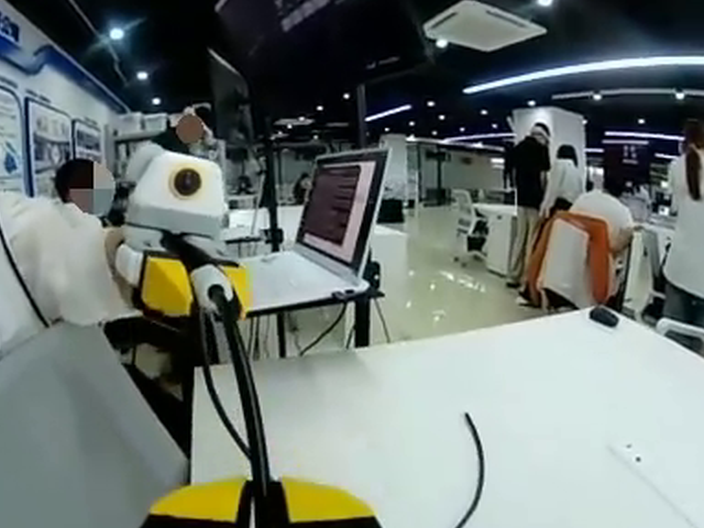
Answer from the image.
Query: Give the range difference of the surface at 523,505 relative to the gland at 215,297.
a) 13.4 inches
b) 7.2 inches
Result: b
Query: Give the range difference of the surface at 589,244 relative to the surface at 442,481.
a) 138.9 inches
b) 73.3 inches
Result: b
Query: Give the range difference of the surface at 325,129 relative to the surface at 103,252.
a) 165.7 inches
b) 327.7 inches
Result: a
